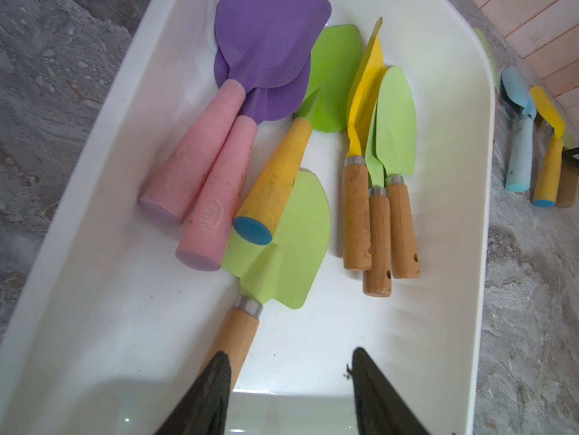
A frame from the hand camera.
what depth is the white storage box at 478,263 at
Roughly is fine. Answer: Estimated at 18 cm.
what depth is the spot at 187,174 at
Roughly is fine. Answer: Estimated at 14 cm.
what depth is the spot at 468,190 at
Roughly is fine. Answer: Estimated at 20 cm.
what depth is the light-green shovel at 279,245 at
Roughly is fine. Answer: Estimated at 17 cm.
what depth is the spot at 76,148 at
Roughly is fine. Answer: Estimated at 14 cm.
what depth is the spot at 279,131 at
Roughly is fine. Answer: Estimated at 20 cm.
